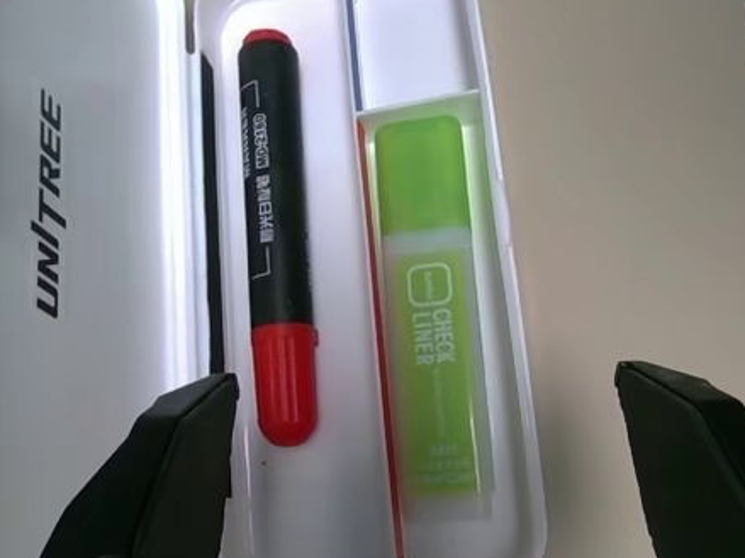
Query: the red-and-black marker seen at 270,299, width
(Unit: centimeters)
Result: 1.6 cm.
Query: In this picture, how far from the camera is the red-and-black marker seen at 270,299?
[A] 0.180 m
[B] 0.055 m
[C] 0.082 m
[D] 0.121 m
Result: A
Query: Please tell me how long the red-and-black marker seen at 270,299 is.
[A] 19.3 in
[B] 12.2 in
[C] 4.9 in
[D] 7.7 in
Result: C
